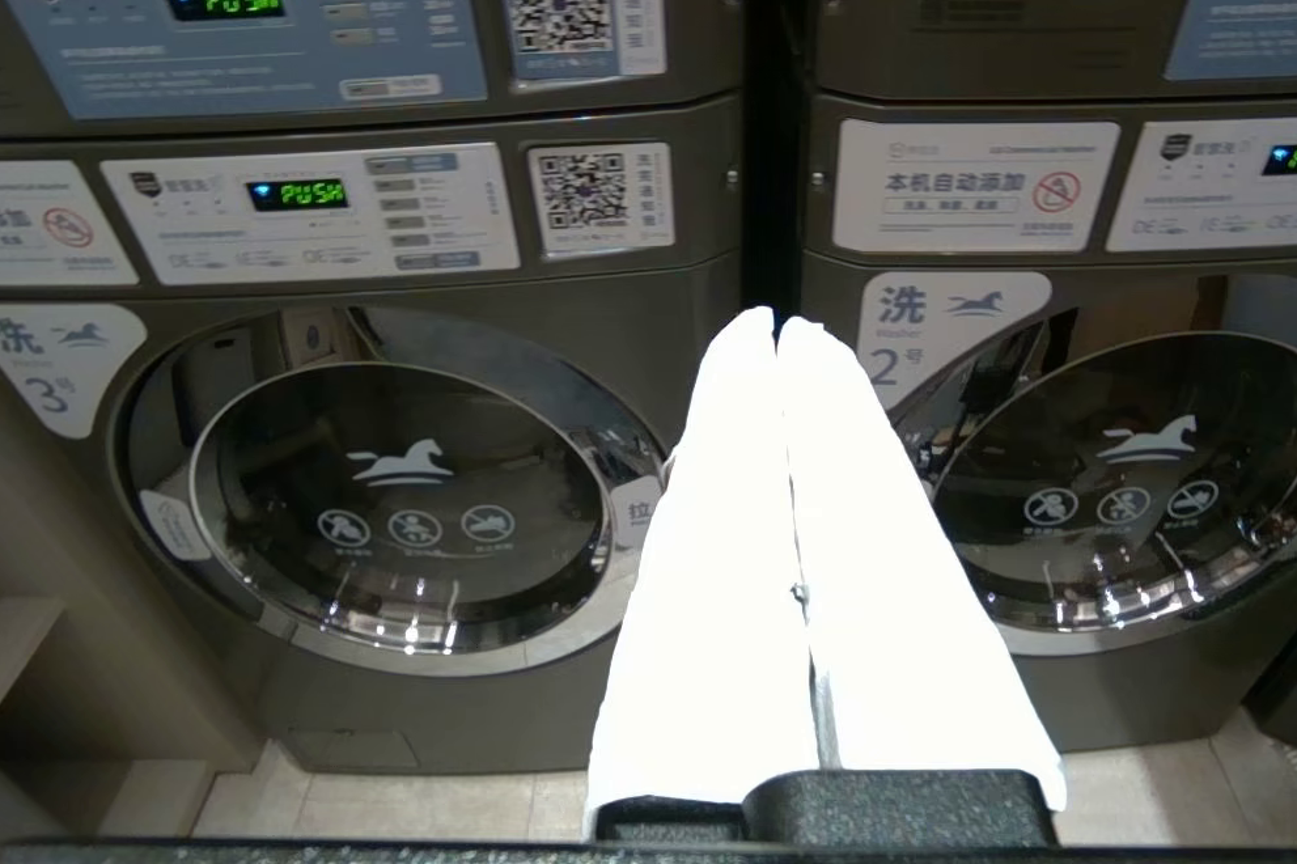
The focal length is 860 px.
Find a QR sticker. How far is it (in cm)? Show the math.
Location: (606, 185)
Opposite edges: (538, 202), (671, 194)
Apparent span = √((671 - 538)² + (202 - 194)²) = 133 px
Physical span ≈ 10.0 cm
Depth = focal length · physical span / apparent span = 860 · 10.0 / 133 = 64.7 cm
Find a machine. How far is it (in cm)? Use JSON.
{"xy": [297, 185], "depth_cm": 62.0}
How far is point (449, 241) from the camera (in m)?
0.657
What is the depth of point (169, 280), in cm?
67.5
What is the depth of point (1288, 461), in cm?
87.3
